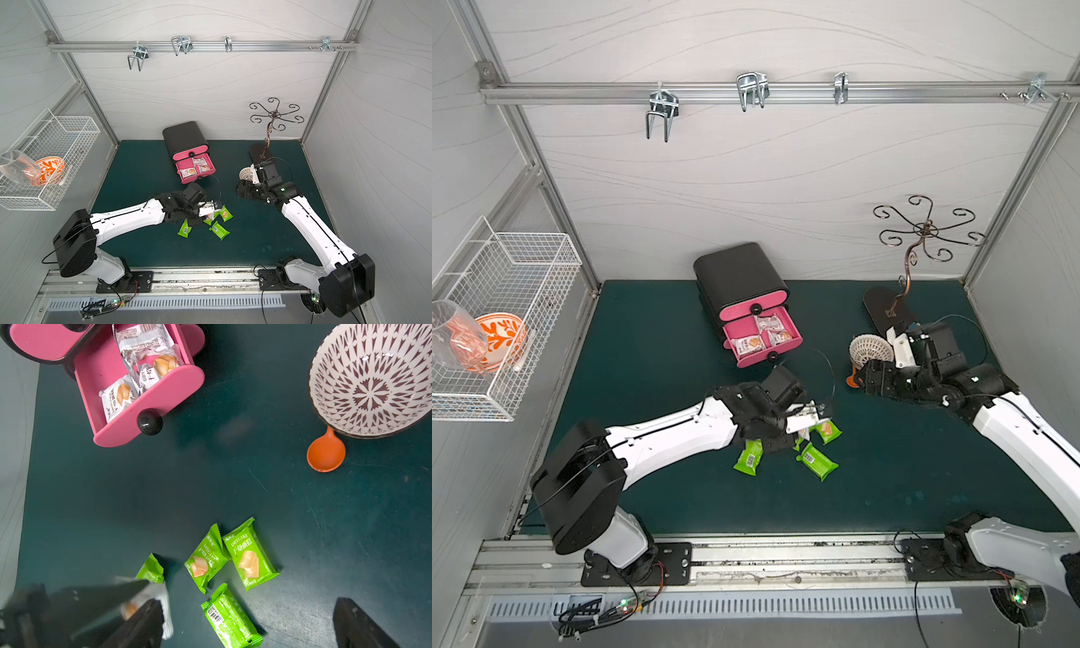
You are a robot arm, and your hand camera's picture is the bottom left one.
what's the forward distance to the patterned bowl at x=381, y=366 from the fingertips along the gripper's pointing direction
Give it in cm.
19.5 cm.

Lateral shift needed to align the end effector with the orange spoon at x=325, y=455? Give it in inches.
Right by 3.8 in.

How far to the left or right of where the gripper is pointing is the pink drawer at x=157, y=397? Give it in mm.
Left by 104 mm.

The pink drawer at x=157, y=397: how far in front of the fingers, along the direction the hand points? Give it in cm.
21.9 cm.

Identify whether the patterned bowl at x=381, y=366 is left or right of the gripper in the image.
Right.

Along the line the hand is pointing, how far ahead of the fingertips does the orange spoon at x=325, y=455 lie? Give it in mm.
188 mm.

